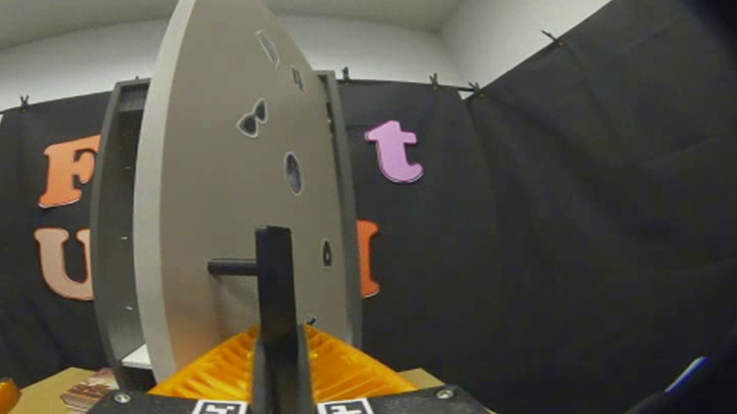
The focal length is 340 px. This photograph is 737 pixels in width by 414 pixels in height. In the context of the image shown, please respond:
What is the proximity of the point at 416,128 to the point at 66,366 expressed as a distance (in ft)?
5.413

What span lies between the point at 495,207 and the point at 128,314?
123.4 centimetres

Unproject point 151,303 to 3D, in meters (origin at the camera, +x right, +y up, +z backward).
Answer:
(-0.077, -0.042, -0.095)

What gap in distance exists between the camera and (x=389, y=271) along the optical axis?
108.8cm

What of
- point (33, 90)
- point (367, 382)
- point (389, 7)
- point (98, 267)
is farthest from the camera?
point (389, 7)

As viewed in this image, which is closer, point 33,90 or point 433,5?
point 33,90

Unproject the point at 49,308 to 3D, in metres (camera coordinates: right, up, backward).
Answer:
(-0.995, -0.403, -0.618)

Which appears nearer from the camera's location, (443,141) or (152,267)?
(152,267)

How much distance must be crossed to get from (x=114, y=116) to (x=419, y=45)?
7.830 feet

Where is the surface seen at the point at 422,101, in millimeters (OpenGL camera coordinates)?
(247, 488, -1289)

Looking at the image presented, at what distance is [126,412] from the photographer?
0.160 feet

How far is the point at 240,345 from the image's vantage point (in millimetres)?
111

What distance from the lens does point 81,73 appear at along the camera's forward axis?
4.007ft

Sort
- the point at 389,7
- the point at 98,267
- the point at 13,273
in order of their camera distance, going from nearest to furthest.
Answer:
1. the point at 98,267
2. the point at 13,273
3. the point at 389,7

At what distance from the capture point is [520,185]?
1.122 m

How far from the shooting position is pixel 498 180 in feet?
3.996

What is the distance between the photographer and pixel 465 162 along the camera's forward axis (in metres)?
1.249

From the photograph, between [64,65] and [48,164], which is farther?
[64,65]

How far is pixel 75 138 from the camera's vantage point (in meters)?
0.725

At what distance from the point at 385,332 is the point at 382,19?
2.341m

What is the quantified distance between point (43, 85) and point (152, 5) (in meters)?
0.948

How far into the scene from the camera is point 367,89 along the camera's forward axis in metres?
1.254

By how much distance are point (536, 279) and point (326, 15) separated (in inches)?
88.80
